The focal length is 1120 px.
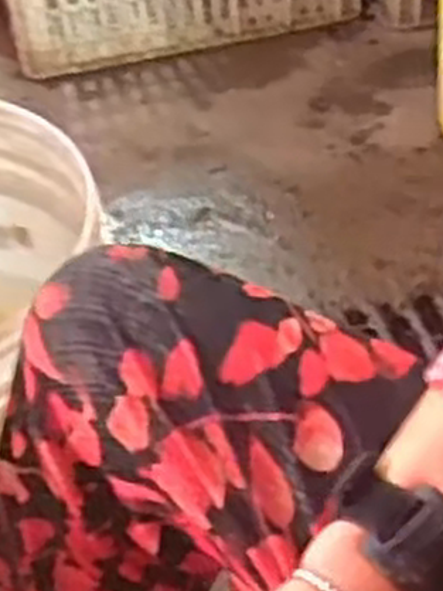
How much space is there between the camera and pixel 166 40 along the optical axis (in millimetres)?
1690

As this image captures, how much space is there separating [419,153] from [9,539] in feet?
2.73

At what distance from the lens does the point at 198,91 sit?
1.55m

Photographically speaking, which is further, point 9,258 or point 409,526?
point 9,258

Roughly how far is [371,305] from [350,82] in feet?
1.61

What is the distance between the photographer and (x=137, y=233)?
1.33m

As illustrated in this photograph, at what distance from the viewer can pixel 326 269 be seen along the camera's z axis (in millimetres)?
1256

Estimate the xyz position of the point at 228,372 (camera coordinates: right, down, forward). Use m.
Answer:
(0.004, 0.037, 0.545)

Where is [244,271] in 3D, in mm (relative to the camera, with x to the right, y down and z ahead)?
(27, -28, 1279)

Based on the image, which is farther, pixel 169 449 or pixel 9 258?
pixel 9 258

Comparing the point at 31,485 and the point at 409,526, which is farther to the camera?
the point at 31,485

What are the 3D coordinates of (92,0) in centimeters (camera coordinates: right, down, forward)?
(-18.2, -42.0, 160.6)

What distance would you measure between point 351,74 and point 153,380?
114.4cm

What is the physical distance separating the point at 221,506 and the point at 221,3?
4.065 feet

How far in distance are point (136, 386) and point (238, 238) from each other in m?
0.78

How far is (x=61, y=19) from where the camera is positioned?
1618 mm

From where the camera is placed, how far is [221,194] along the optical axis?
137.0cm

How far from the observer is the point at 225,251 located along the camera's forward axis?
1.31 m

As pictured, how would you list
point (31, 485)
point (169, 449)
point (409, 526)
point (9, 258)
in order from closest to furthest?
point (409, 526) → point (169, 449) → point (31, 485) → point (9, 258)

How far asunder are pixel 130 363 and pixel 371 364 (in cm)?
11.8

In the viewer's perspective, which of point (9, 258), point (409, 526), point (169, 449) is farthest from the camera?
point (9, 258)

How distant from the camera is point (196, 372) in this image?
0.54m

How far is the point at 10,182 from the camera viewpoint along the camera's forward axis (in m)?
0.92
